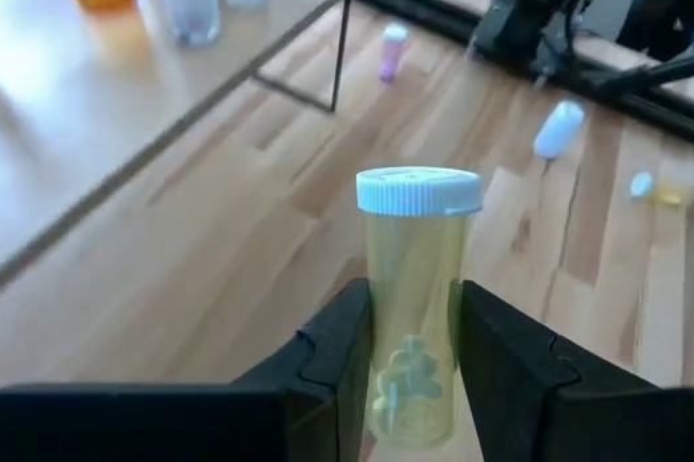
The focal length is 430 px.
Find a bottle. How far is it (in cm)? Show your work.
Position in the image: (201, 21)
Edge pixels: (166, 15), (220, 15)
Size in pixels = 220 − 166 = 54 px
True size ≈ 3.4 cm
Depth = focal length × true size ÷ size in pixels = 430 × 3.4 ÷ 54 = 27.1 cm
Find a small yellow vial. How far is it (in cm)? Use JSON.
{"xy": [418, 201], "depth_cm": 8.8}
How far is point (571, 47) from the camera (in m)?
0.590
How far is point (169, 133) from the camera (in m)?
0.253
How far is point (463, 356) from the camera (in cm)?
9.6
